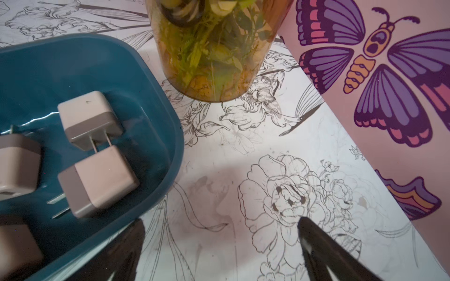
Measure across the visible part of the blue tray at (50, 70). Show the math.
True size ≈ 17.3 cm
Edge pixels: (91, 34), (91, 248)
Apparent size = 248 − 34 = 214 px
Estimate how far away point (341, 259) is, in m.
0.064
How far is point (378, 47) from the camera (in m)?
0.214
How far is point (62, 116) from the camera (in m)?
0.149
